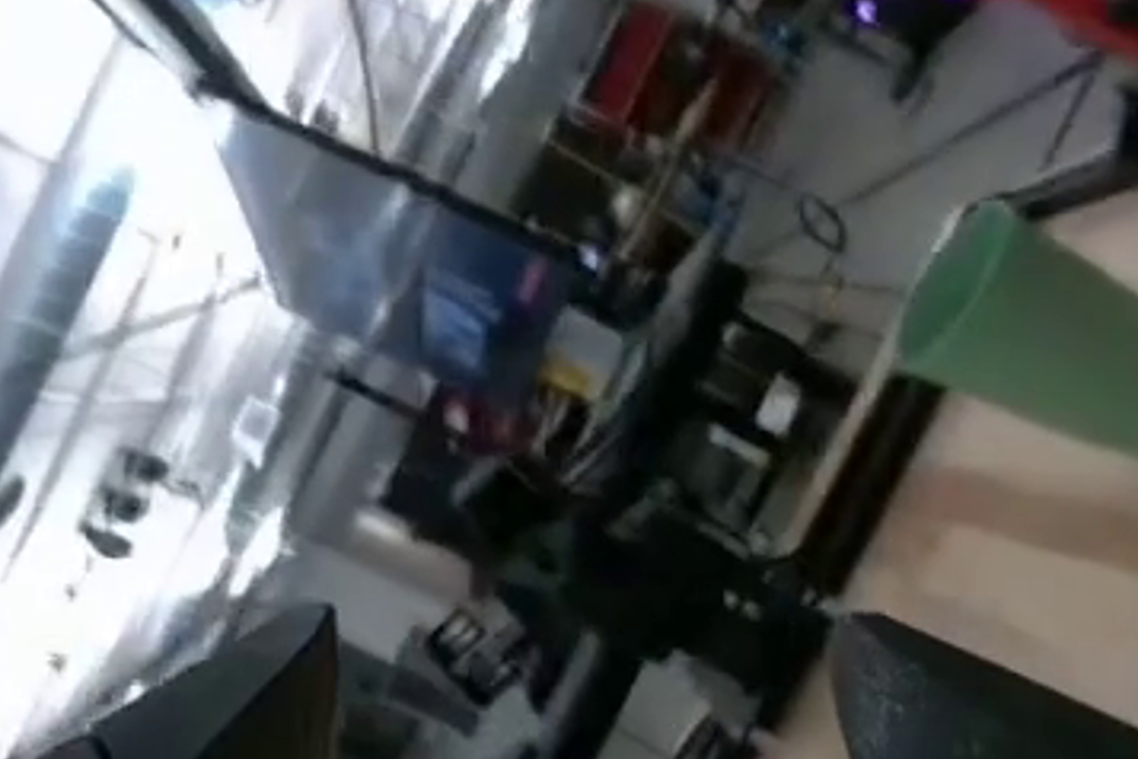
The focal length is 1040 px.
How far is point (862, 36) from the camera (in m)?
4.905
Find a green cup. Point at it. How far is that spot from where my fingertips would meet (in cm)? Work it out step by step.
Where the fingertips would meet: pixel (598, 650), depth ≈ 10.9 cm
Green cup: pixel (1028, 330), depth ≈ 44.5 cm
Forward = object depth - fingertip depth = 44.5 - 10.9 = 33.6 cm
Right of the fingertips ≈ 21.8 cm
Down from the fingertips ≈ -8.0 cm
Straight-line distance = √(forward² + right² + down²) = √(33.6² + 21.8² + (-8.0)²) = 40.8 cm
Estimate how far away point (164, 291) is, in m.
4.325
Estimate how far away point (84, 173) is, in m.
3.718
